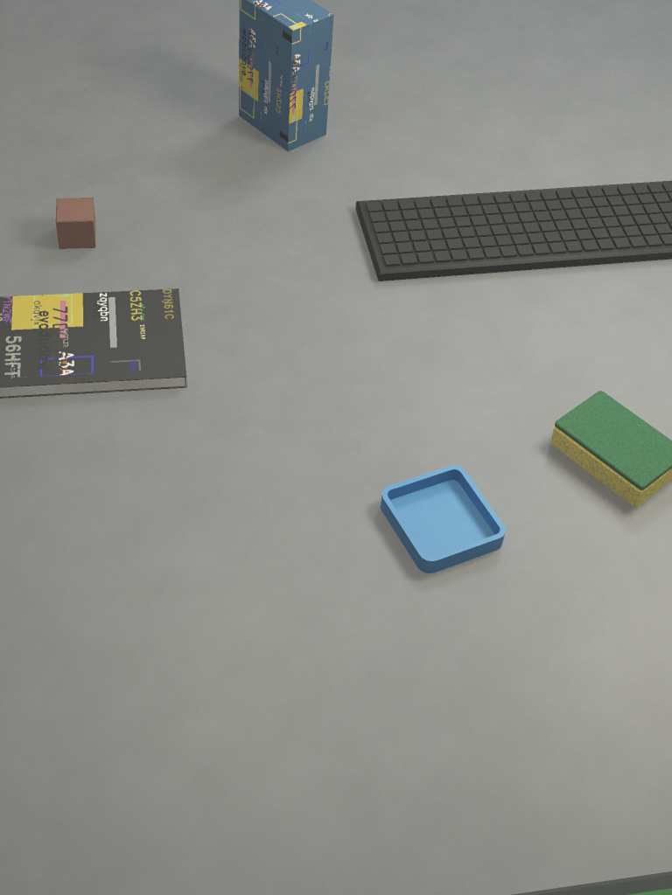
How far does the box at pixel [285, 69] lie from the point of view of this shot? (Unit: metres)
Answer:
1.48 metres.
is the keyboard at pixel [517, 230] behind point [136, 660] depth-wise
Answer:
Yes.
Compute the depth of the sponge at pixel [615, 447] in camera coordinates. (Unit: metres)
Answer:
1.21 metres.
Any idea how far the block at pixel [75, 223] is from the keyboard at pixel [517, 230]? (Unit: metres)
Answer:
0.49 metres.
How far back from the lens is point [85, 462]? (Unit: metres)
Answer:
1.20 metres.
